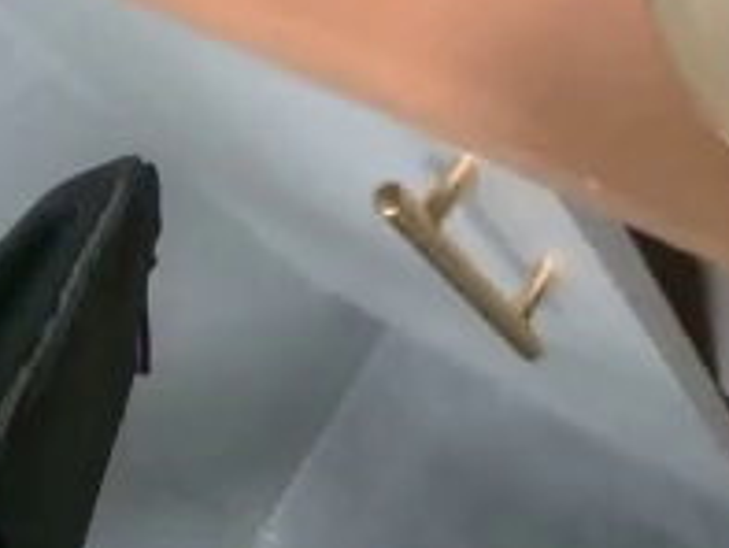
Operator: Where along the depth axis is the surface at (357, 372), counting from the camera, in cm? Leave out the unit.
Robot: 111.0
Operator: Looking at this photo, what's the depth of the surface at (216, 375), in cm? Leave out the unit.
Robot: 98.4
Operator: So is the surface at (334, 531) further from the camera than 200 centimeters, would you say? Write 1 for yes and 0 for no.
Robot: 0
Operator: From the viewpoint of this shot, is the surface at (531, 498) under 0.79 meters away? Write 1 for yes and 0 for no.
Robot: 0
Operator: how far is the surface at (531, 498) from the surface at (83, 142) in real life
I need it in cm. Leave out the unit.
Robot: 49.9
